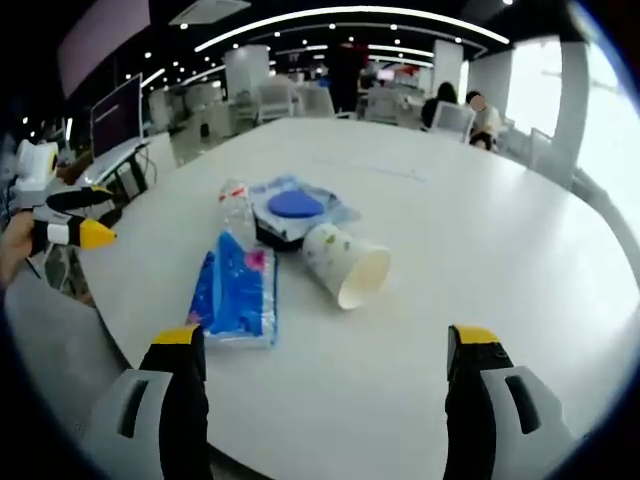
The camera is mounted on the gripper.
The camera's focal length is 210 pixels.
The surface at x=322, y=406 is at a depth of 13.7 centimetres.
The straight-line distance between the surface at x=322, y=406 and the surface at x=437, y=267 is 21.5 centimetres.
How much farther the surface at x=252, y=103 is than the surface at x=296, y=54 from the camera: 65.3 centimetres.
